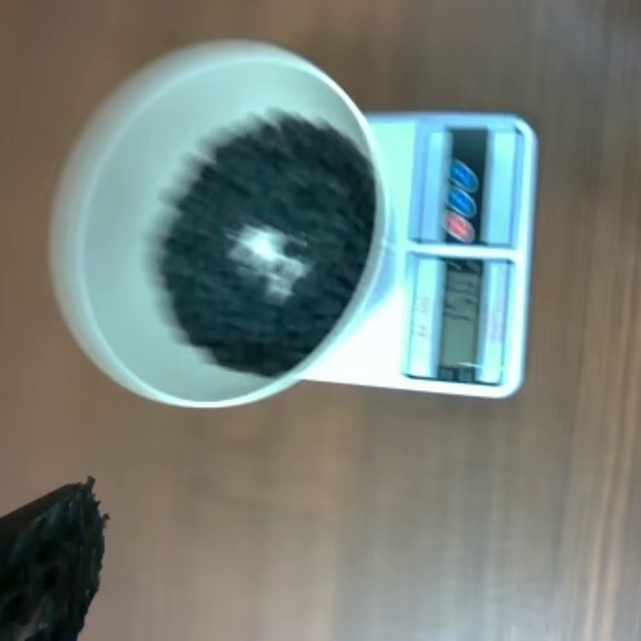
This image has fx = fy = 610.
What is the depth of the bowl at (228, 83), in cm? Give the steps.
Real size: about 17.2 cm
Edge pixels: (87, 355), (346, 96)
Size in pixels = sqrt((346 - 87)^2 + (355 - 96)^2) = 366 px
Depth = focal length * real size / size in pixels = 610 * 17.2 / 366 = 28.7 cm
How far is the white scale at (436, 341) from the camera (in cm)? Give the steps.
Real size: about 15.0 cm
Edge pixels: (413, 390), (440, 115)
Size in pixels = sqrt((440 - 413)^2 + (390 - 115)^2) = 276 px
Depth = focal length * real size / size in pixels = 610 * 15.0 / 276 = 33.2 cm
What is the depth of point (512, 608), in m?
0.313
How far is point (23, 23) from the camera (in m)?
0.458
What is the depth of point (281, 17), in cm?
39.3
